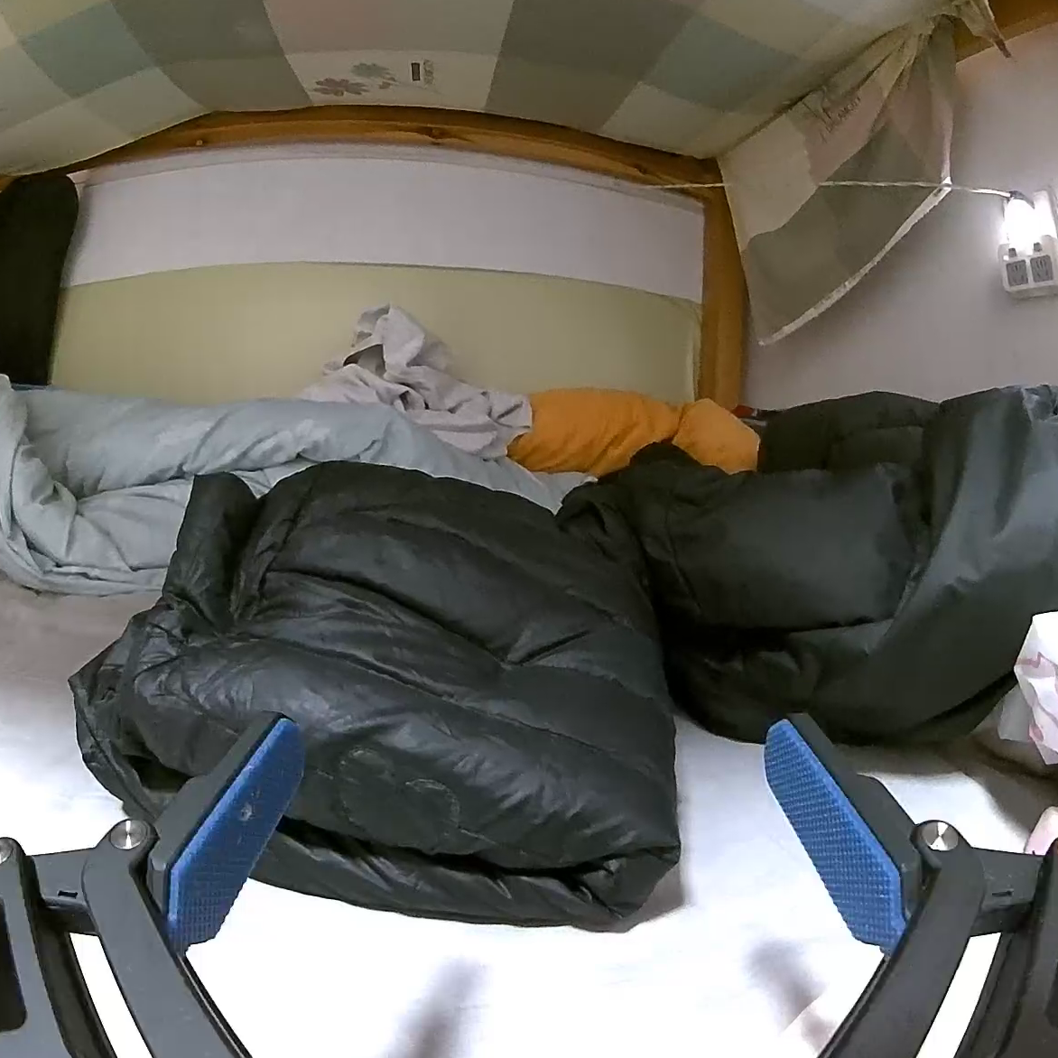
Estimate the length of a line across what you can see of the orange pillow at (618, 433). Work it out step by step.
Actual span: about 24.1 cm
Opposite edges: (532, 427), (672, 437)
Apparent span = sqrt((672 - 532)^2 + (437 - 427)^2) = 140 px
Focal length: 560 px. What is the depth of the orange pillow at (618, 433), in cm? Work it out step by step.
Depth = focal length * actual span / apparent span = 560 * 24.1 / 140 = 96.4 cm
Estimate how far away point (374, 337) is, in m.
0.853
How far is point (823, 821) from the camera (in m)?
0.081
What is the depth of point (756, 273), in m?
0.901
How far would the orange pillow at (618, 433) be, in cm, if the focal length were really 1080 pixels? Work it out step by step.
Depth = focal length * actual span / apparent span = 1080 * 24.1 / 140 = 185.9 cm
